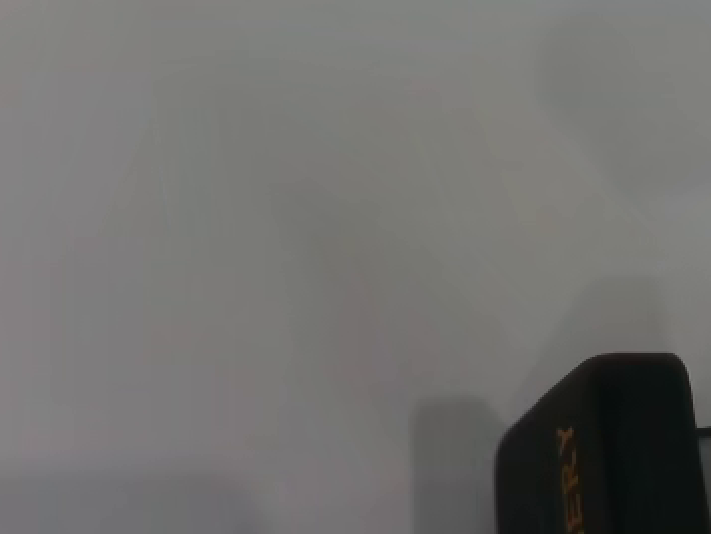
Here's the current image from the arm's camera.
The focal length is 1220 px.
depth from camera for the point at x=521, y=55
I'd estimate 325 mm.
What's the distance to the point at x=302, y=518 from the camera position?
That's 279 mm.
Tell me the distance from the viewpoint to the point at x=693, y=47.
That's 325 mm.
